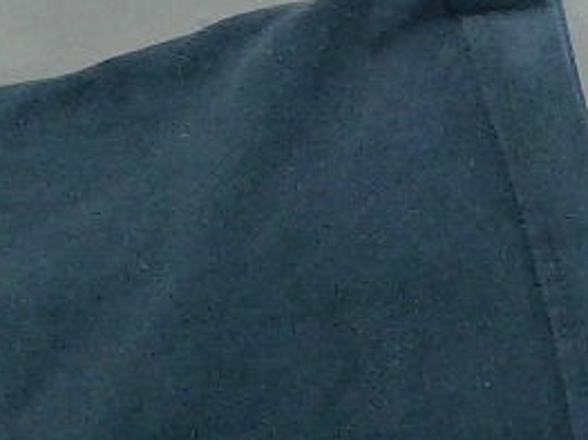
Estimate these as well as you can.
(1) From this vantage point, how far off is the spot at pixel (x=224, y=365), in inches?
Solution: About 10.8 in.
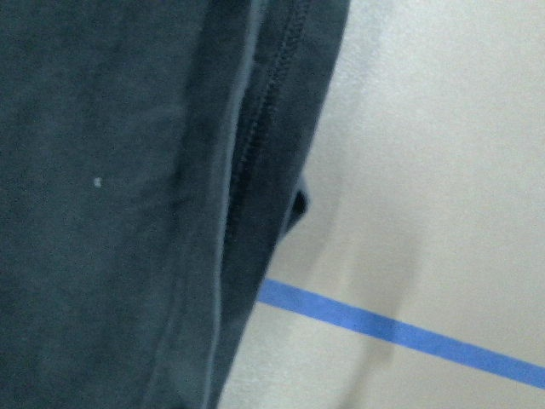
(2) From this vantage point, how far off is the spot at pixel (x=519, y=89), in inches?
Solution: About 6.8 in.
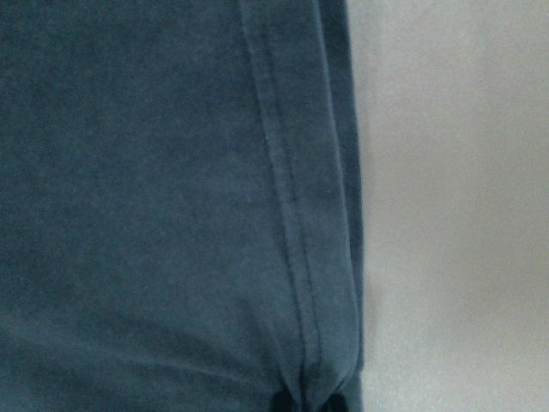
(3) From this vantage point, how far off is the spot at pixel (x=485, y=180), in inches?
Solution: About 5.4 in.
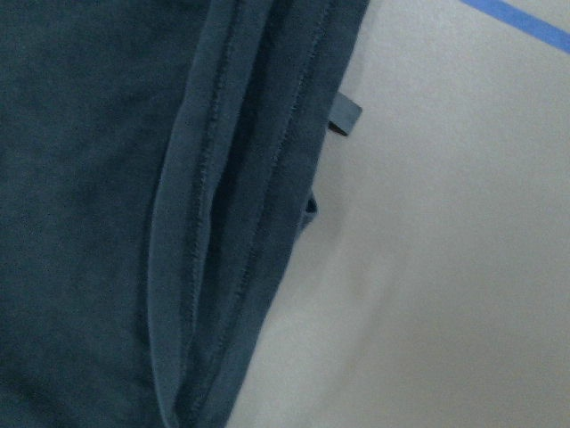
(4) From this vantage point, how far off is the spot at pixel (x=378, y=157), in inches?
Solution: About 8.6 in.
